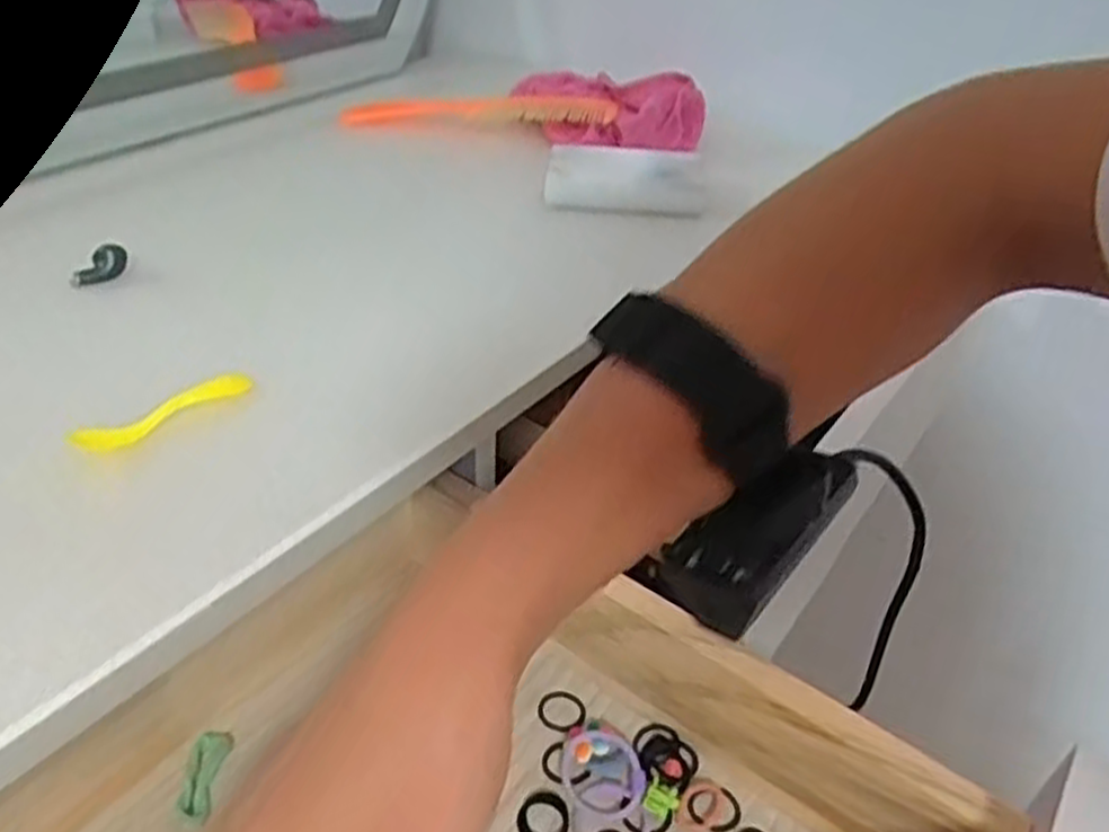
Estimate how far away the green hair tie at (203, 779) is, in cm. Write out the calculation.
Endpoints: (218, 731), (188, 818)
Actual span ≈ 3.8 cm
Span in pixels = √((218 - 188)² + (818 - 731)²) = 92 px
Focal length ≈ 860 px
Distance from the camera = focal length × actual span / span in pixels = 860 × 3.8 / 92 = 35.5 cm
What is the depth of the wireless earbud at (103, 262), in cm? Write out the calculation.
Endpoints: (119, 244), (79, 288)
Actual span ≈ 3.1 cm
Span in pixels = √((119 - 79)² + (288 - 244)²) = 59 px
Distance from the camera = focal length × actual span / span in pixels = 860 × 3.1 / 59 = 45.2 cm
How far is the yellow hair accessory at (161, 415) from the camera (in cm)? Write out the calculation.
Endpoints: (78, 447), (253, 380)
Actual span ≈ 7.8 cm
Span in pixels = √((253 - 78)² + (447 - 380)²) = 187 px
Distance from the camera = focal length × actual span / span in pixels = 860 × 7.8 / 187 = 35.9 cm
